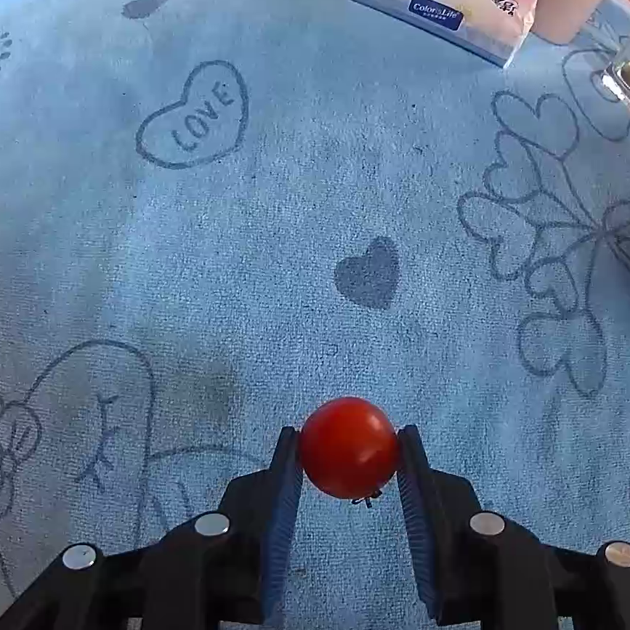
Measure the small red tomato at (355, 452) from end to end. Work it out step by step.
True size ≈ 2.6 cm
Edge pixels: (305, 422), (393, 475)
Size in the image = √((393 - 305)² + (475 - 422)²) = 103 px
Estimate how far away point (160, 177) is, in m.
0.194
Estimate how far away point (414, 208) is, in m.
0.219
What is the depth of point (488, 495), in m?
0.183
